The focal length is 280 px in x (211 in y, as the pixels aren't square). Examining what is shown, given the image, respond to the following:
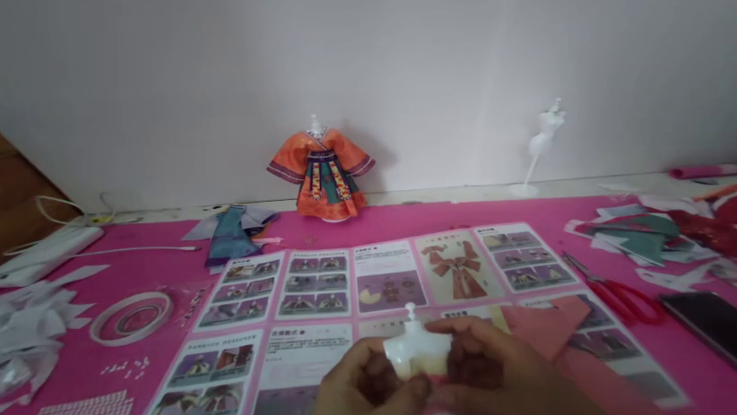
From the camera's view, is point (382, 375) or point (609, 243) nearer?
point (382, 375)

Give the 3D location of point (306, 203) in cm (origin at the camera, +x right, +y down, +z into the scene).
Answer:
(-11.7, -1.0, 54.1)

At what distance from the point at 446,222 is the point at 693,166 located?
2.102 feet

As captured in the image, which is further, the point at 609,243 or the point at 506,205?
the point at 506,205

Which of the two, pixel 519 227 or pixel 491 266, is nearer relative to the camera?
pixel 491 266

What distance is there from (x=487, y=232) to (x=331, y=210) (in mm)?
280

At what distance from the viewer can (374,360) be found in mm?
256

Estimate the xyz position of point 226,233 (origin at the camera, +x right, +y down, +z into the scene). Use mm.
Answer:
(-255, 61, 528)

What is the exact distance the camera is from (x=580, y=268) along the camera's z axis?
418mm

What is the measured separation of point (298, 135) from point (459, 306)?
16.19 inches

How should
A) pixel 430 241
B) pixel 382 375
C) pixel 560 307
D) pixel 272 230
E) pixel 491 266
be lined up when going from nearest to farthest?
1. pixel 382 375
2. pixel 560 307
3. pixel 491 266
4. pixel 430 241
5. pixel 272 230

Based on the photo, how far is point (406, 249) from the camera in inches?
18.42

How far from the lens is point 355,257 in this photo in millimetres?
471

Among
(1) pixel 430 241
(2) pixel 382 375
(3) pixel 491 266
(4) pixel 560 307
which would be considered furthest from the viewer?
(1) pixel 430 241

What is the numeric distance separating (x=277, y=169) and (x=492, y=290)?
41.8cm

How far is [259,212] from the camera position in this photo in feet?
1.986

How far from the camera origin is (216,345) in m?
0.360

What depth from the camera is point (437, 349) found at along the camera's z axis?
239mm

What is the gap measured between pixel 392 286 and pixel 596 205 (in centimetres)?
48.5

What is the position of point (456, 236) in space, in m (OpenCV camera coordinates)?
(0.146, 0.063, 0.468)

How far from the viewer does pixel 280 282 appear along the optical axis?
0.424m

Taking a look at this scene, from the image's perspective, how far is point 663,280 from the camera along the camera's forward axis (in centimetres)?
39.0

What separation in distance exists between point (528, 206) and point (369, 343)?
0.494 meters
